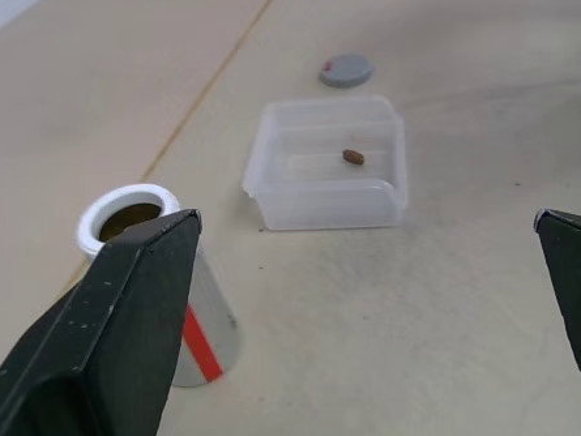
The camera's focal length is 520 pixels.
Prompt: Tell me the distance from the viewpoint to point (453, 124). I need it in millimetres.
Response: Roughly 379 millimetres.

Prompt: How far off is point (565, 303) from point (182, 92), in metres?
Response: Straight line: 0.437 metres.

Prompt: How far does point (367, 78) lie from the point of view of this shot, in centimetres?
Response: The camera is 44.6 centimetres from point (367, 78).

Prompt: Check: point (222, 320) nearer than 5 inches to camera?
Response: No

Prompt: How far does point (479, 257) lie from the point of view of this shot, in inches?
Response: It's about 11.4 inches away.

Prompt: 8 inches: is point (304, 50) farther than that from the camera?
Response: Yes

